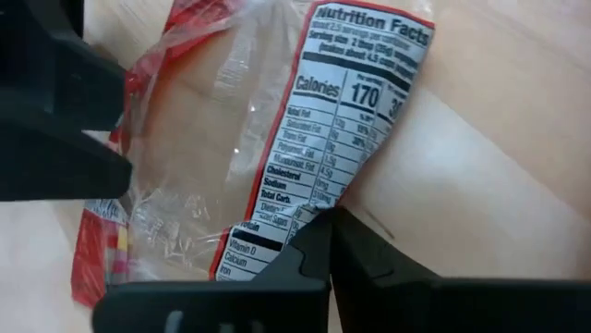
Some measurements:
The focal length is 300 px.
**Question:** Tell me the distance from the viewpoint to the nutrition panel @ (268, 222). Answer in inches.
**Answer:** roughly 3.7 inches

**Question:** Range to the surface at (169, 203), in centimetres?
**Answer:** roughly 11.1 centimetres

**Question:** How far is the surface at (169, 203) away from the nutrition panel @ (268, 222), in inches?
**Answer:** roughly 1.7 inches

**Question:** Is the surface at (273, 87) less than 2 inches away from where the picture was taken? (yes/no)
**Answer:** no

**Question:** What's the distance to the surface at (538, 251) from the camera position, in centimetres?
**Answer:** roughly 7.6 centimetres

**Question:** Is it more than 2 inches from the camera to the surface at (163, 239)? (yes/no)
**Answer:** yes

